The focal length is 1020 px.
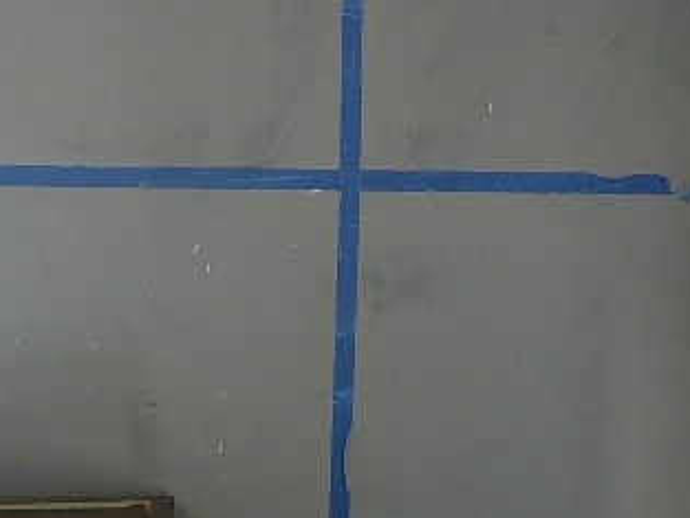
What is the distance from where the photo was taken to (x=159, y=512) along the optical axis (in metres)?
0.472

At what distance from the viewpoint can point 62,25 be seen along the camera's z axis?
47.2 cm

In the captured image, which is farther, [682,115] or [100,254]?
[682,115]

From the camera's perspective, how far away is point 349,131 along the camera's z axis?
493 mm

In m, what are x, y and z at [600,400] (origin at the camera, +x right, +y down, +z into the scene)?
(0.123, 0.069, 0.516)

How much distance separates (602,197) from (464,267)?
7.4 centimetres

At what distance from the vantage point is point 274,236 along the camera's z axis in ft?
1.608

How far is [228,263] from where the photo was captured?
48.7 cm

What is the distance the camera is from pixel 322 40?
49.0cm

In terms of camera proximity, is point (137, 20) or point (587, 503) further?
point (587, 503)

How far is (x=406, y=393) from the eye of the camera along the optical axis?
50.2cm

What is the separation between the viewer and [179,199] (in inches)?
19.01

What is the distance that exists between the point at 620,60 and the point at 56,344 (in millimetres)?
301

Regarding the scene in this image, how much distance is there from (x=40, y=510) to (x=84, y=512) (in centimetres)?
2.1

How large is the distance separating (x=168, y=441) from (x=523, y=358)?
0.579 ft

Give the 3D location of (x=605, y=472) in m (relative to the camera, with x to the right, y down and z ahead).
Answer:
(0.126, 0.105, 0.518)

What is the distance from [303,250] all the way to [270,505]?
125 mm

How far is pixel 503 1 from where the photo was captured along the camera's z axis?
50.2 centimetres

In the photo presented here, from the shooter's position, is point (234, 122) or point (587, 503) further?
point (587, 503)

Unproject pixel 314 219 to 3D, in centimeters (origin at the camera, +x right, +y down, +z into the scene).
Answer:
(-1.5, -1.9, 49.2)

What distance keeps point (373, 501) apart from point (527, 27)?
23.8 cm
